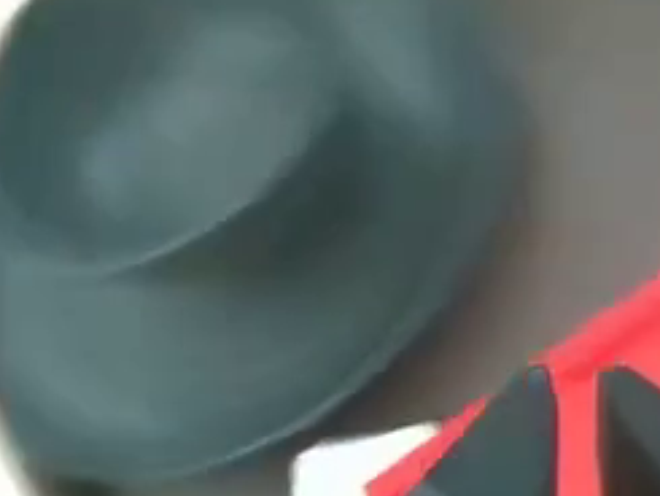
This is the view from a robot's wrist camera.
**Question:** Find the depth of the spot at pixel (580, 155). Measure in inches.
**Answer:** The depth is 12.6 in.

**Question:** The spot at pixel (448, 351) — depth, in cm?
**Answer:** That's 31.3 cm.

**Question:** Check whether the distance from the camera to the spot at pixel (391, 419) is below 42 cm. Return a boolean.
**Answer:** true

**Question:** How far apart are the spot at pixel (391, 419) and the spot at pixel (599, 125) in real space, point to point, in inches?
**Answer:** roughly 5.3 in

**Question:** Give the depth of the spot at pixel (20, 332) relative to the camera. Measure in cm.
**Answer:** The spot at pixel (20, 332) sits about 38.2 cm away.

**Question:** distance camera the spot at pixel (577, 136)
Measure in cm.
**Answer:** 32.3 cm, roughly.

